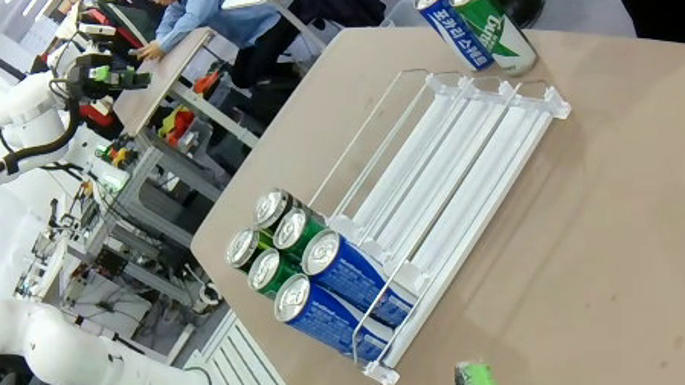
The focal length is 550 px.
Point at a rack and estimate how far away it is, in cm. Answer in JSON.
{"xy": [429, 188], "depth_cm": 69.6}
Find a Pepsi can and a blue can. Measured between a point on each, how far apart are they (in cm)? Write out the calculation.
Pepsi can: at (307, 307), depth ≈ 53.0 cm
Blue can: at (434, 5), depth ≈ 67.3 cm
Difference across the image ≈ 40.2 cm
Depth difference = 67.3 − 53.0 = 14.3 cm
Total distance = √(difference across the image² + depth difference²) = √(40.2² + 14.3²) = 42.7 cm
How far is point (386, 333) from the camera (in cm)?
59.5
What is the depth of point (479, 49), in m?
0.718
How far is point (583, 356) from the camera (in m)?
0.445
